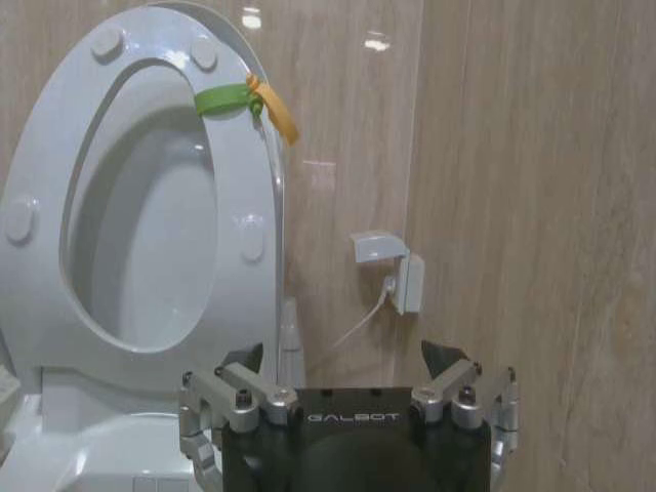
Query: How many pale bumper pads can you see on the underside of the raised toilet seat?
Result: Four pads
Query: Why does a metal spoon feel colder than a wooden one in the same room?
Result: Metal conducts heat away from the hand faster than wood does.
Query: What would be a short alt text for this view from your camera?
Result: Robot gripper facing an open toilet
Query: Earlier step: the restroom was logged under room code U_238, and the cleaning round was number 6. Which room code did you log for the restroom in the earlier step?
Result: The restroom was logged under room code U_238.
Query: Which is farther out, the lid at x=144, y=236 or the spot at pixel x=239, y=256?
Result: lid at x=144, y=236
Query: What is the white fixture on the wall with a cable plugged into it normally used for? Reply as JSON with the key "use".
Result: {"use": "supplying electrical power to plugged-in devices"}
